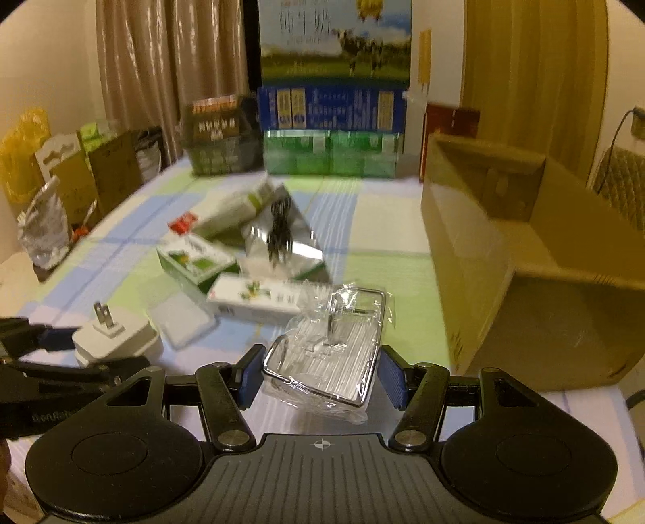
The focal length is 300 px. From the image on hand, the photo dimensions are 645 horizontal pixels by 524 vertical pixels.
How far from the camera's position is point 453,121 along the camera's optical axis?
45.0 centimetres

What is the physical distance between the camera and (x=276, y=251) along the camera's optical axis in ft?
1.066

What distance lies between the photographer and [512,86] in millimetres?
543

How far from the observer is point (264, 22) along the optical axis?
1.294ft

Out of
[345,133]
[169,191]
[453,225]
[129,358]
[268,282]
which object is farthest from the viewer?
[169,191]

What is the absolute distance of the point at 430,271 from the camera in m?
0.352

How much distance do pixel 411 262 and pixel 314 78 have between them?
0.381 meters

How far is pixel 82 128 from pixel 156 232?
50.90 inches

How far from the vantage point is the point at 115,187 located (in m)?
1.088

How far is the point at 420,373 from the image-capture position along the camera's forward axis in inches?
3.66

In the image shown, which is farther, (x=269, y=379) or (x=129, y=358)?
(x=129, y=358)

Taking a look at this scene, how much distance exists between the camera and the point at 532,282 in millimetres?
141

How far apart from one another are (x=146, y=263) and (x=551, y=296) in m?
0.459

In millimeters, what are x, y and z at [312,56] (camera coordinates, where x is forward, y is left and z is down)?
(434, 16, -399)

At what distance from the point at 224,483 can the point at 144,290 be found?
36.0cm

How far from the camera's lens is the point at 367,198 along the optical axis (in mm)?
510

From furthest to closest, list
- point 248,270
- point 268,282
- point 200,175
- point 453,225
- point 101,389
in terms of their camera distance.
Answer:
point 200,175, point 248,270, point 268,282, point 453,225, point 101,389

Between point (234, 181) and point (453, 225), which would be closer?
point (453, 225)

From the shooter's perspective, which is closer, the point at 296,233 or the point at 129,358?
the point at 129,358

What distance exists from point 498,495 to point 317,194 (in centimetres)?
52.8

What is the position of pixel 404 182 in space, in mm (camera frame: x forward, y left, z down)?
(566, -167, -192)

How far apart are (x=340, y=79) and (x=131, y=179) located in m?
1.240

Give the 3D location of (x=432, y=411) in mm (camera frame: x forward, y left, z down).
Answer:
(67, -28, 33)
